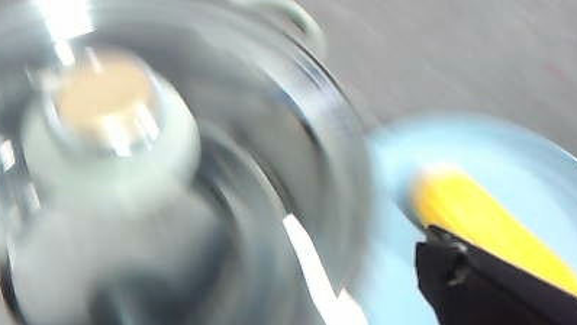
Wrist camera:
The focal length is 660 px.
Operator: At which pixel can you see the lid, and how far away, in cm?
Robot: (x=96, y=205), 27.5 centimeters
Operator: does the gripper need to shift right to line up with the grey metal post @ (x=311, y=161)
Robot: not in frame
